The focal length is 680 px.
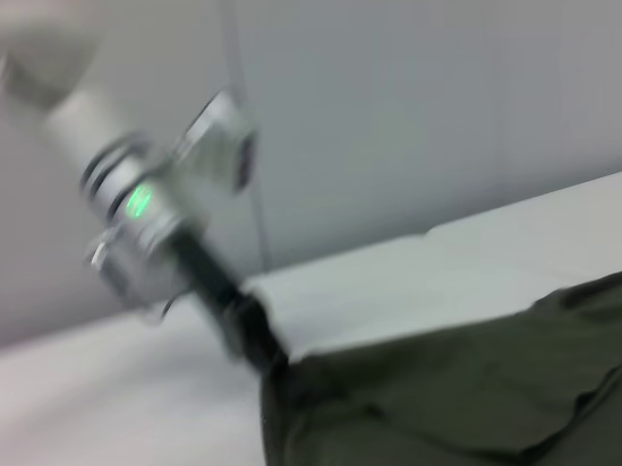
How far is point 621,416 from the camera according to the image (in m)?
0.434

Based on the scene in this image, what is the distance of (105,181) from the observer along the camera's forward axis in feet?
1.727

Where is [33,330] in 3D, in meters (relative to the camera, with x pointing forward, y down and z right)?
(0.844, 0.120, -0.339)

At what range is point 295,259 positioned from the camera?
0.952 meters

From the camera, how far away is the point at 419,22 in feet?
3.105

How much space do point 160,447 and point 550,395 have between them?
0.283m

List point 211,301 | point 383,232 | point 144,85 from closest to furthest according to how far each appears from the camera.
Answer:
point 211,301 → point 144,85 → point 383,232

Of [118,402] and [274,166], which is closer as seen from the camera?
[118,402]

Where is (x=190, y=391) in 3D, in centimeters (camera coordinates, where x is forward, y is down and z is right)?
(59.8, 13.8, -10.4)

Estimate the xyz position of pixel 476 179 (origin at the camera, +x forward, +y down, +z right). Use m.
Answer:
(1.031, -0.081, 0.248)

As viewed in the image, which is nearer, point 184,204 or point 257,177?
point 184,204

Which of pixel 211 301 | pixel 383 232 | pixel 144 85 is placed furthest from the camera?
pixel 383 232

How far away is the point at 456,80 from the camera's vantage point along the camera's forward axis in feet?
3.231

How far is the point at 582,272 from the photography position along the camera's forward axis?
2.282ft

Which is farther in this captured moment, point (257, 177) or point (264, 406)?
point (257, 177)

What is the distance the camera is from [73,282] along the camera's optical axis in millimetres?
850

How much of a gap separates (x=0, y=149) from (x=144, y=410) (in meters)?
0.392

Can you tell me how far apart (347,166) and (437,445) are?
1.853ft

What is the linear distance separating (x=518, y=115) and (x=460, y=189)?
0.140 meters

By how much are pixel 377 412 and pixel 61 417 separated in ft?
0.939

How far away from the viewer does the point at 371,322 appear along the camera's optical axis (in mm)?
667

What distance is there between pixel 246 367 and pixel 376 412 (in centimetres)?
17.1

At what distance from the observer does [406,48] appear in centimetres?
94.8
